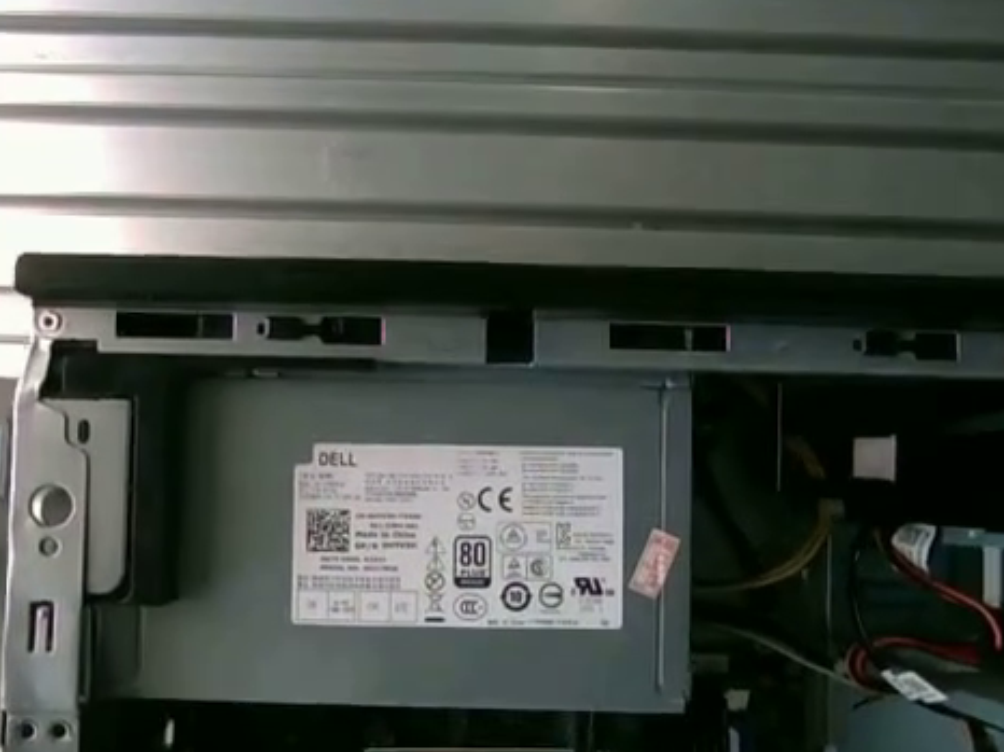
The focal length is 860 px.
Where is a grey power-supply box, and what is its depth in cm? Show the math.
Position in the image: (408, 537)
Edges: (183, 532), (687, 544)
Size in pixels = √((687 − 183)² + (544 − 532)²) = 504 px
Actual size ≈ 11.9 cm
Distance = focal length × actual size ÷ size in pixels = 860 × 11.9 ÷ 504 = 20.3 cm
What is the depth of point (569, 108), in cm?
36.5
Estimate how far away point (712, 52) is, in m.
0.366
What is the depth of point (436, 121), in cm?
36.5
